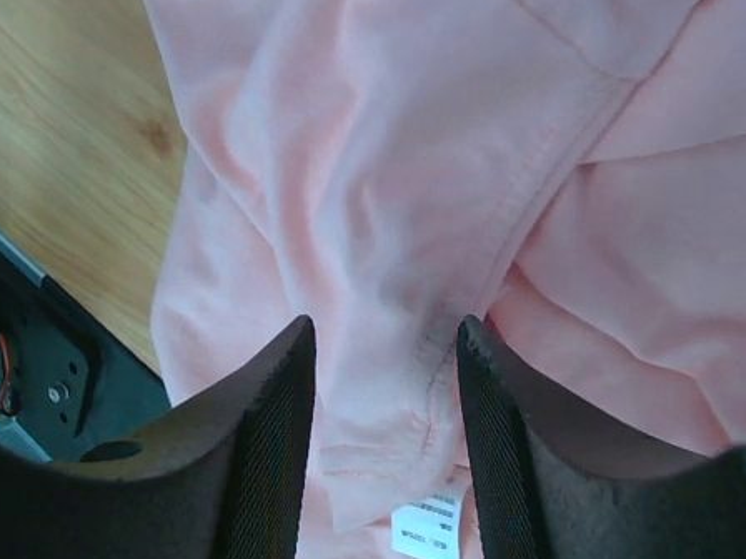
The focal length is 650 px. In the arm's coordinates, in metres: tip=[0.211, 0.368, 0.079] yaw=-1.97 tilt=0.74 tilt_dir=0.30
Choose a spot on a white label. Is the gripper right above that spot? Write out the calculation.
White label: at (423, 524)
Where the gripper would land: (436, 298)
Error right in the image ≈ -0.005 m
Error up in the image ≈ -0.081 m
Image right, in the arm's axes = (cos(yaw), sin(yaw)) = (cos(-1.97), sin(-1.97)) = (-0.389, -0.921)
Image up, in the arm's axes = (-sin(yaw), cos(yaw)) = (0.921, -0.389)
Move = error right × image right + error up × image up = -0.005 × (-0.389, -0.921) + (-0.081) × (0.921, -0.389) = (-0.073, 0.036) m
New position = tip + move = (0.211, 0.368) + (-0.073, 0.036) = (0.138, 0.404) m
Length of the move = √((-0.073)² + 0.036²) = 0.081 m
Lined up (within 0.02 m)? 0.081 ≥ 0.02, so no
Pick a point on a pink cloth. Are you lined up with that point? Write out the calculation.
Pink cloth: at (596, 100)
Where the gripper would land: (436, 298)
Error right in the image ≈ 0.033 m
Error up in the image ≈ 0.051 m
Image right, in the arm's axes = (cos(yaw), sin(yaw)) = (cos(-1.97), sin(-1.97)) = (-0.389, -0.921)
Image up, in the arm's axes = (-sin(yaw), cos(yaw)) = (0.921, -0.389)
Move = error right × image right + error up × image up = 0.033 × (-0.389, -0.921) + 0.051 × (0.921, -0.389) = (0.034, -0.050) m
New position = tip + move = (0.211, 0.368) + (0.034, -0.050) = (0.245, 0.318) m
Length of the move = √(0.034² + (-0.050)²) = 0.060 m
Lined up (within 0.02 m)? 0.060 ≥ 0.02, so no
